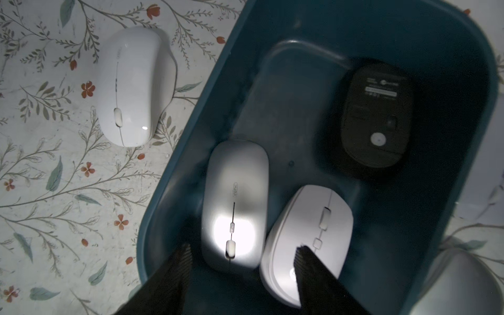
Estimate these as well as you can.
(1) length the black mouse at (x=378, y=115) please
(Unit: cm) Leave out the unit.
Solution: 8.9
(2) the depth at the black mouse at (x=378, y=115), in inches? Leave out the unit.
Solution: 5.5
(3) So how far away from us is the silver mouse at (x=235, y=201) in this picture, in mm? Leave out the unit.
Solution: 148
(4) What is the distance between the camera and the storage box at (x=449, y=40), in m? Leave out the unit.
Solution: 0.116
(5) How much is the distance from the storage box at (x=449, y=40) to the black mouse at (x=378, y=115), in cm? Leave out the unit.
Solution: 5.6
